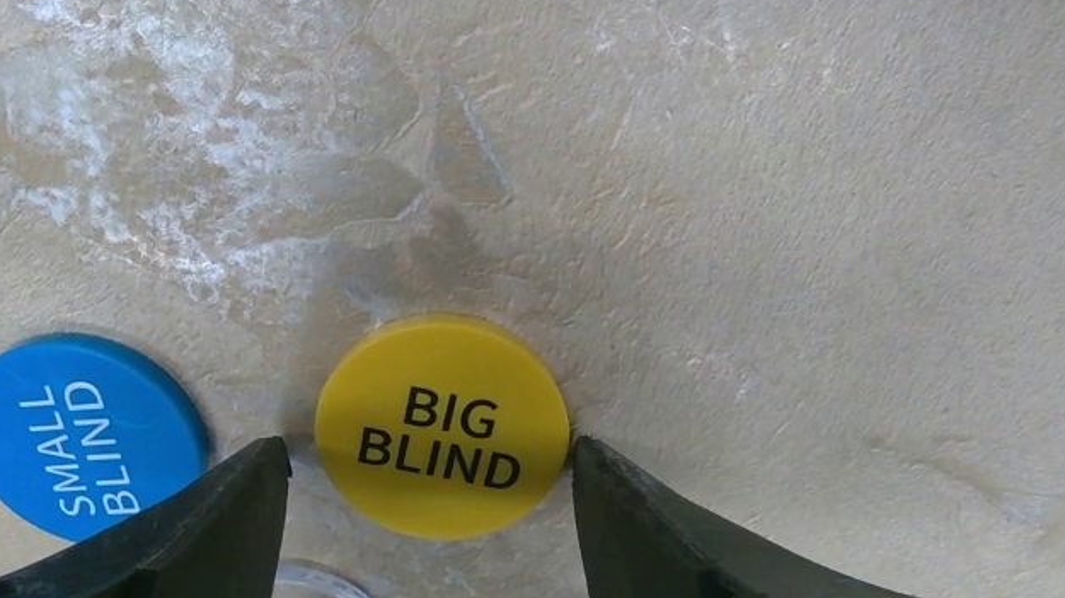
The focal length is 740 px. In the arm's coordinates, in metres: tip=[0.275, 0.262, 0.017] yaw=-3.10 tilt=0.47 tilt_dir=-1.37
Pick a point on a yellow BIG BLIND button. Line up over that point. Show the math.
Yellow BIG BLIND button: at (443, 428)
Where the gripper would land: (426, 488)
Error right in the image ≈ 0.004 m
Error up in the image ≈ 0.014 m
Image right, in the arm's axes = (cos(yaw), sin(yaw)) = (cos(-3.10), sin(-3.10)) = (-0.999, -0.042)
Image up, in the arm's axes = (-sin(yaw), cos(yaw)) = (0.042, -0.999)
Move = error right × image right + error up × image up = 0.004 × (-0.999, -0.042) + 0.014 × (0.042, -0.999) = (-0.003, -0.014) m
New position = tip + move = (0.275, 0.262) + (-0.003, -0.014) = (0.272, 0.248) m
Length of the move = √((-0.003)² + (-0.014)²) = 0.014 m
Lined up to begin with (within 0.02 m)? 0.014 < 0.02, so yes
